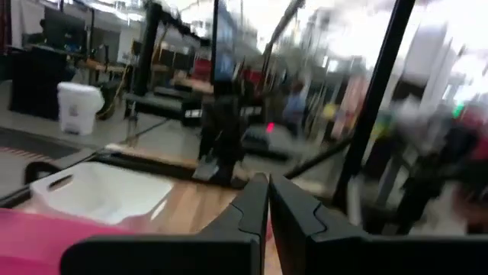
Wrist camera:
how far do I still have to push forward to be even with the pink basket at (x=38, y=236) 6.6 in
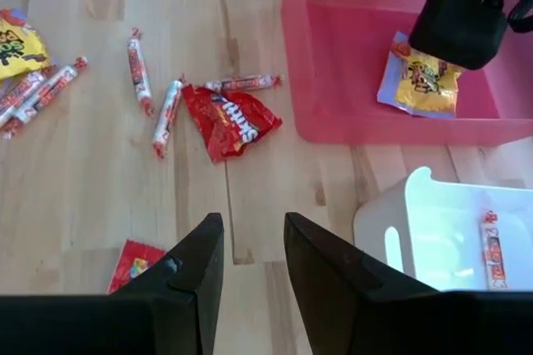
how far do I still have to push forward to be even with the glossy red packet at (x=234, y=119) 7.0 in
